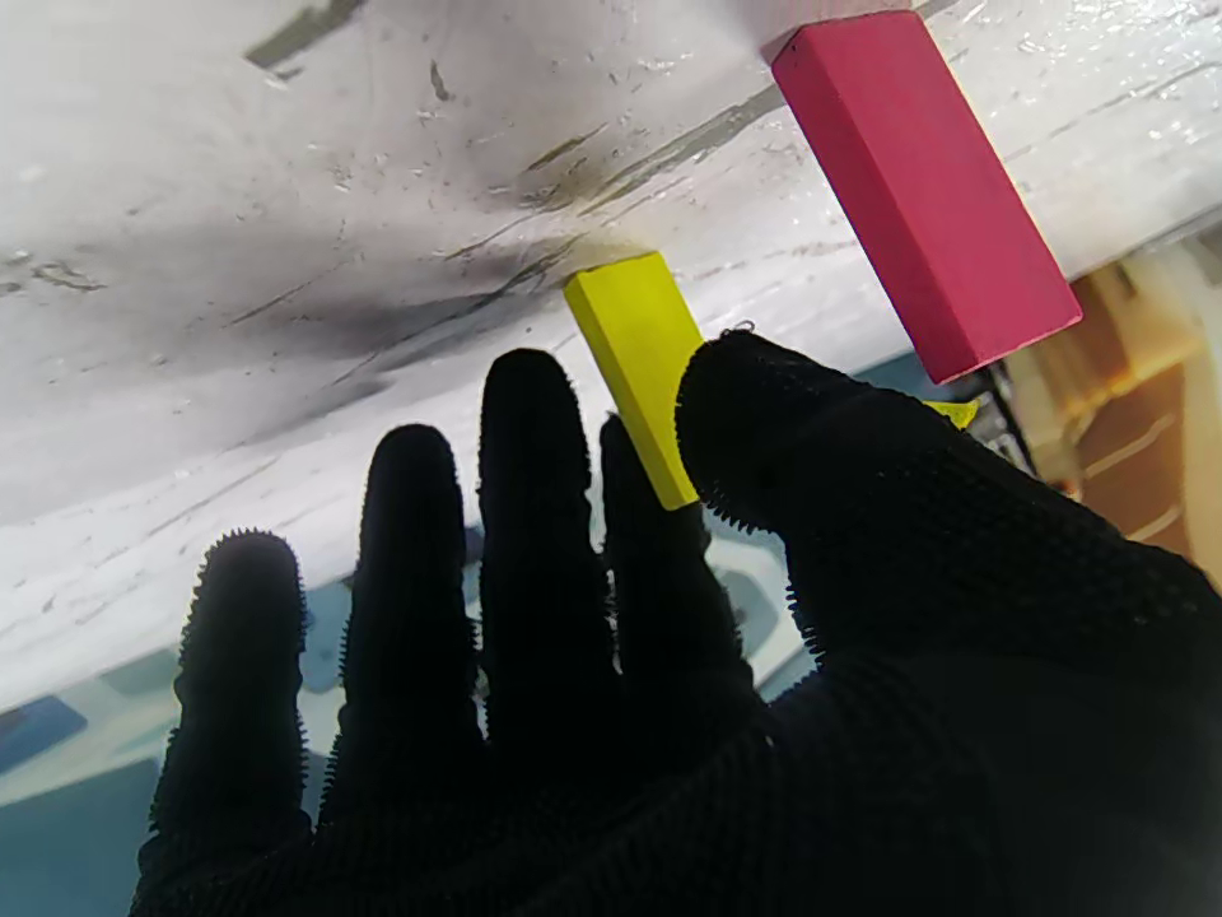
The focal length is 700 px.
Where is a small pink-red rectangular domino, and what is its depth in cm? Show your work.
Position in the image: (971, 278)
Opposite edges: (850, 220), (990, 148)
Span in pixels = sqrt((990 - 850)^2 + (220 - 148)^2) = 157 px
Actual span: about 1.9 cm
Depth = focal length * actual span / span in pixels = 700 * 1.9 / 157 = 8.5 cm
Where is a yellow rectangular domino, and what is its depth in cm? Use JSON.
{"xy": [626, 303], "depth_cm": 12.0}
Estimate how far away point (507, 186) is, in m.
0.084
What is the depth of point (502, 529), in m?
0.112
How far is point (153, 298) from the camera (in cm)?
7.5
